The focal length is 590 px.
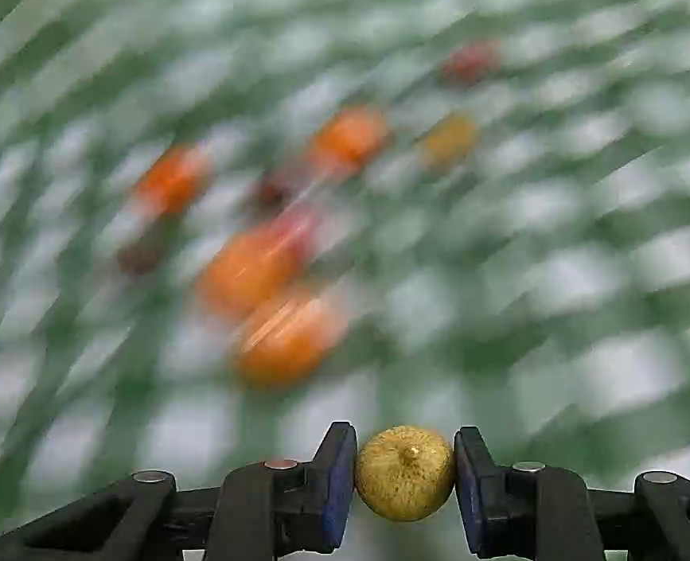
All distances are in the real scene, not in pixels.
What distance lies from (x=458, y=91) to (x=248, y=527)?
350mm

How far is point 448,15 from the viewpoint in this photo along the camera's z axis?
1.394ft

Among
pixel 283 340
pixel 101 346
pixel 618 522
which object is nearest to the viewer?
pixel 618 522

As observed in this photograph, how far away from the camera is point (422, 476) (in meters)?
0.123

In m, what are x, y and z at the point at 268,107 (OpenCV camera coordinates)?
(-0.049, -0.109, 0.365)

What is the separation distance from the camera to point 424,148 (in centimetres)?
34.0

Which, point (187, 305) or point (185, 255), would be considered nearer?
point (187, 305)

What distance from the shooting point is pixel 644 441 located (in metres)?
0.186

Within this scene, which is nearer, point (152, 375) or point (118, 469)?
point (118, 469)

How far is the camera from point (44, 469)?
0.221 meters

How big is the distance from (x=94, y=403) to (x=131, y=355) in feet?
0.098

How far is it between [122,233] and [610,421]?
0.279 m

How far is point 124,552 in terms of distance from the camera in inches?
2.70

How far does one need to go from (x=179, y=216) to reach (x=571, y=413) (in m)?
0.237

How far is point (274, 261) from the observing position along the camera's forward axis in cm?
26.1

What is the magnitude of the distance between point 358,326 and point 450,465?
0.125 metres

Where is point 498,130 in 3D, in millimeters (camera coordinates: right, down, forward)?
(91, -91, 343)

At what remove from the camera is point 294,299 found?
26.0 centimetres

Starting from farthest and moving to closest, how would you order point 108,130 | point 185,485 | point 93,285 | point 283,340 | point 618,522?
point 108,130 > point 93,285 > point 283,340 > point 185,485 > point 618,522

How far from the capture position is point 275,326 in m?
0.239

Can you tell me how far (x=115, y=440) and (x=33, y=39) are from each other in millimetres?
329

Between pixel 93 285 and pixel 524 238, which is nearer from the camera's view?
pixel 524 238

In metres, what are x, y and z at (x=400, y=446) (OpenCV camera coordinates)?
(0.012, 0.037, 0.130)
